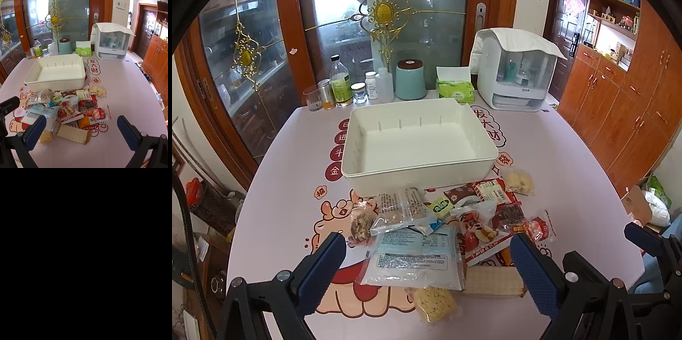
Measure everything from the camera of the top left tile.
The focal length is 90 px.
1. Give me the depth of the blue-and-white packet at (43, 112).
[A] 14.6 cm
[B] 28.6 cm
[B]
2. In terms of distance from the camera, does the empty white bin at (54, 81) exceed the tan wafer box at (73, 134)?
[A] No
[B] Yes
[B]
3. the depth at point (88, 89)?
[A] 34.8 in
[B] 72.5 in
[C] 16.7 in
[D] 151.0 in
[C]
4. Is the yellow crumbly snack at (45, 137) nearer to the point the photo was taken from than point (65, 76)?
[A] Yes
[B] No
[A]
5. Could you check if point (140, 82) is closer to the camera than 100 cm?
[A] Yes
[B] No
[A]
